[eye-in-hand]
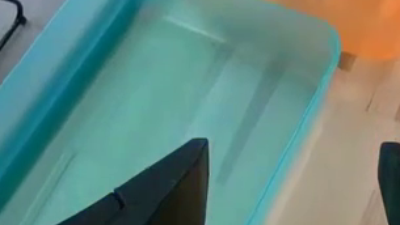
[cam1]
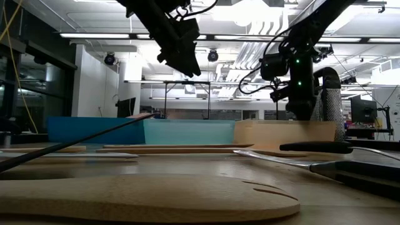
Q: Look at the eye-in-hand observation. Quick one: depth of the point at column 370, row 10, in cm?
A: 31.4
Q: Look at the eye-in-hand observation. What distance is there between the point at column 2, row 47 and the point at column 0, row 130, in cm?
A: 136.8
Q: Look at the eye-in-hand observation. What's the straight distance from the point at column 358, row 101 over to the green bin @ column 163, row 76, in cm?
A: 15.0
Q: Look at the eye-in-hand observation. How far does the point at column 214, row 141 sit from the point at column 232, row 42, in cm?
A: 8.1
